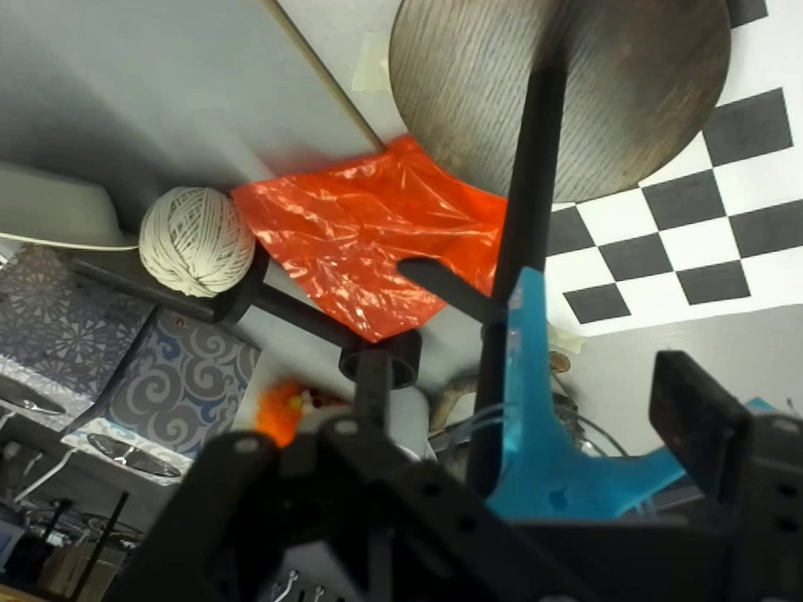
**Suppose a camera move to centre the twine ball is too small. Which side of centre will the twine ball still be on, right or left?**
left

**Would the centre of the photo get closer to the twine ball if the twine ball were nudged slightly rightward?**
yes

